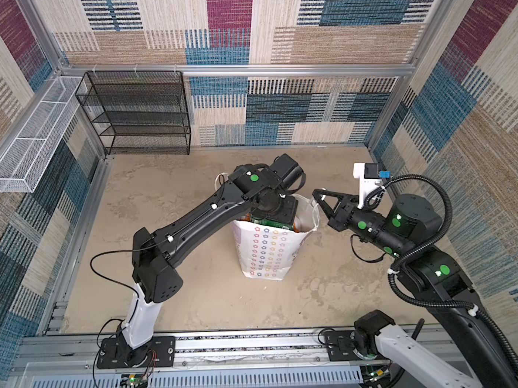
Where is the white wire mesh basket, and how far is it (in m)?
(20, 169), 0.712 m
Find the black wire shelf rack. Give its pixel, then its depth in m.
(132, 112), 1.126 m
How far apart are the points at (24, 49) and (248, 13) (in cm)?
66.0
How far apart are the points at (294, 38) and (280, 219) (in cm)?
61.0
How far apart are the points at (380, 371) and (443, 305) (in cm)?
40.4
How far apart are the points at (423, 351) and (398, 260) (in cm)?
25.3
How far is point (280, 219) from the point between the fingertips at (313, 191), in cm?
10.1
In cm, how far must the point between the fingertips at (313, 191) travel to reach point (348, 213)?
11.1
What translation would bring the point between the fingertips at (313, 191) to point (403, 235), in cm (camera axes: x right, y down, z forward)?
10.3, 6.5, -16.0
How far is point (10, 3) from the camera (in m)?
0.754
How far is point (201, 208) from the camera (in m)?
0.509
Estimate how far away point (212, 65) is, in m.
0.975
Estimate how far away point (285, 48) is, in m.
0.945
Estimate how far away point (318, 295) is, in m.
0.846
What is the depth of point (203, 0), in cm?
81.3
